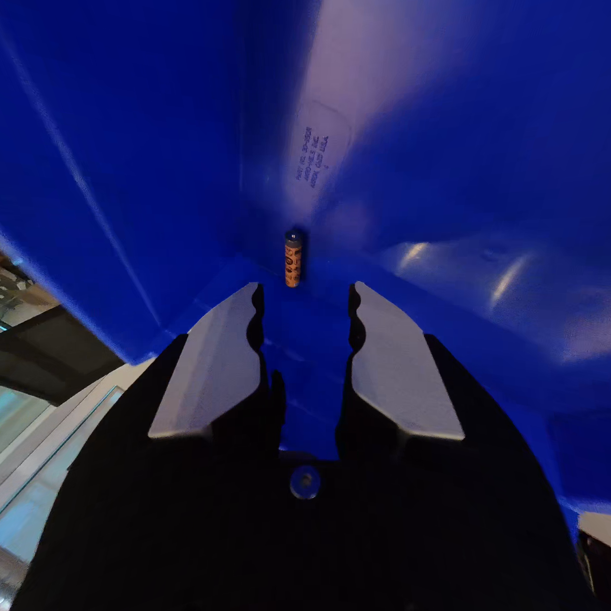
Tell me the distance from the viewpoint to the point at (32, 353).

66.1 centimeters.

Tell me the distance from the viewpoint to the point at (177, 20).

7.4 centimeters.

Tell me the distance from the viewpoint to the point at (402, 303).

16.2 centimeters.

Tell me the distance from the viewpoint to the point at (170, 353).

8.3 centimeters.

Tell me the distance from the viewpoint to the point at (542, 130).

8.1 centimeters.

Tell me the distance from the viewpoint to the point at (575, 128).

7.8 centimeters.

